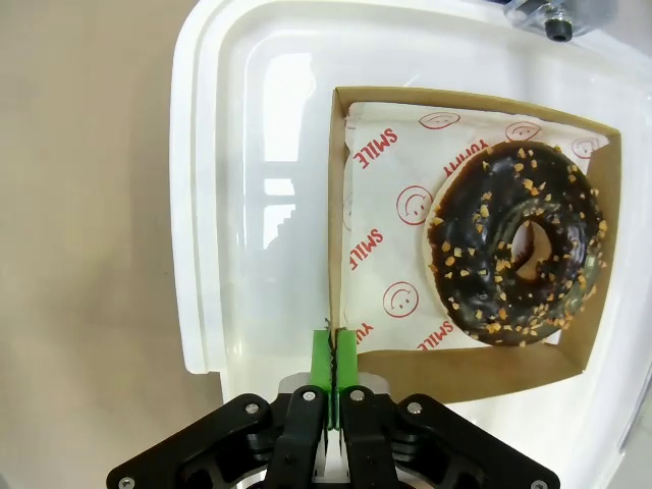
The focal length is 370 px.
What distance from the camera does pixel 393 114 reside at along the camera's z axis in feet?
0.473

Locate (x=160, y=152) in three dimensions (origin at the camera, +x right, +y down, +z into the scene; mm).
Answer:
(-80, -48, 161)

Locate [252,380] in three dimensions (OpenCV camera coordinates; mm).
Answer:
(-37, 64, 175)

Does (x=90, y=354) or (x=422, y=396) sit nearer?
(x=422, y=396)

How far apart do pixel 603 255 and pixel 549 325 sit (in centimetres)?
4.8

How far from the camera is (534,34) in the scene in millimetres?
131

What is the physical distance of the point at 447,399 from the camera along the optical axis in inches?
5.84

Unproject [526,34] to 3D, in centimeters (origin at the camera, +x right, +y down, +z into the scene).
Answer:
(9.4, -10.3, 13.3)

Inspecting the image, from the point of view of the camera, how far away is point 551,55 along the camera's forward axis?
0.146 meters

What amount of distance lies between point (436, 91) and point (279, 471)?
14.1 centimetres

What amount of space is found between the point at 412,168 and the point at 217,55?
0.307 feet

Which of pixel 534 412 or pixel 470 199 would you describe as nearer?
pixel 470 199

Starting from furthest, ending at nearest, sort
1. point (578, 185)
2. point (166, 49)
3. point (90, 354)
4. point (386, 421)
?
point (90, 354), point (166, 49), point (578, 185), point (386, 421)

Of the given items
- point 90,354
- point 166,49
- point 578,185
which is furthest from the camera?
point 90,354

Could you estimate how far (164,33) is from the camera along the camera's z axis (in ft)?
0.482

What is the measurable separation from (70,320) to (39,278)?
1.28 inches

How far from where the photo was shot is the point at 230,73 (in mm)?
136

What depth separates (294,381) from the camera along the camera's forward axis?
118 millimetres

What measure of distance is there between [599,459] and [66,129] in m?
0.442

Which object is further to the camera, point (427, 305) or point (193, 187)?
point (427, 305)

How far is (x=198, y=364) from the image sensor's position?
0.155 m

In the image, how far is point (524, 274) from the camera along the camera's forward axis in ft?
0.480

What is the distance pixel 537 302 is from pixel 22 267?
276mm
